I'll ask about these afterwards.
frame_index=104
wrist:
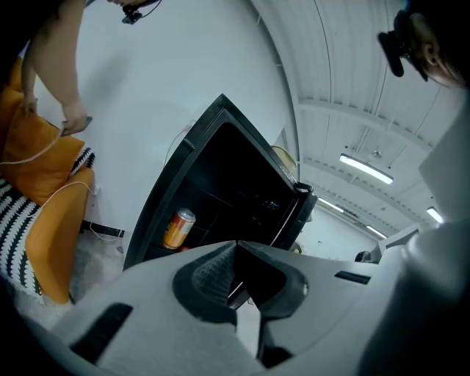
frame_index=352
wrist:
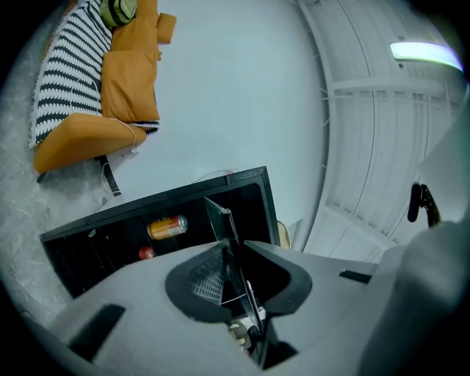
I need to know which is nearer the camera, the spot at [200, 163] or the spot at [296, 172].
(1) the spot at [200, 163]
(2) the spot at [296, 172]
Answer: 1
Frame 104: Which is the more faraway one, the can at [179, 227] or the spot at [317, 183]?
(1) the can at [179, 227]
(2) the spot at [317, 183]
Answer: 2
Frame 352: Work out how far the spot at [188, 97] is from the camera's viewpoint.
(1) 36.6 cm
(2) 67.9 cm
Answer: 2
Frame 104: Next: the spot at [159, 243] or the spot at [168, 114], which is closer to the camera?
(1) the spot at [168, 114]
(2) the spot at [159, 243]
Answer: 2
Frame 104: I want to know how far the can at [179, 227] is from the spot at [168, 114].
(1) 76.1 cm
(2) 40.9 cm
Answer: 1
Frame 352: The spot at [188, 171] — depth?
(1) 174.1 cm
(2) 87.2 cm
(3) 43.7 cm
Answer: 2
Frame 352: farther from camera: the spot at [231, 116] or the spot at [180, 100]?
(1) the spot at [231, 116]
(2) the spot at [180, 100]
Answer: 1
